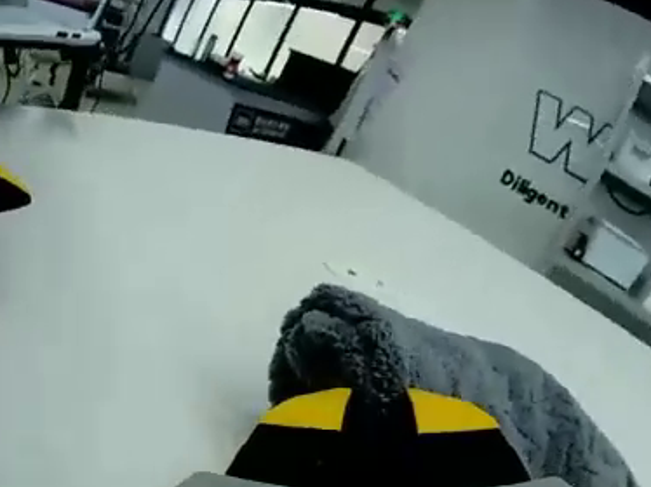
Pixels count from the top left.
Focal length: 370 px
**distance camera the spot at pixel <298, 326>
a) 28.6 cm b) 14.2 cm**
b)

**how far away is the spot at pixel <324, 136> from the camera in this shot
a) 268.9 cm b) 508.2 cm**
a)

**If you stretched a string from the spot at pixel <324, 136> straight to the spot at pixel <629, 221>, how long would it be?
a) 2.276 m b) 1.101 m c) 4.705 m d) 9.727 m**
a)

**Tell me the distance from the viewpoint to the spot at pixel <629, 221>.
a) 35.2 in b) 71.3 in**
b)

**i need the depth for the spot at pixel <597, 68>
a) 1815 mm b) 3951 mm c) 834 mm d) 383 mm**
a)

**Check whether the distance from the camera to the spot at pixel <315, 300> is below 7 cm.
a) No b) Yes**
a)

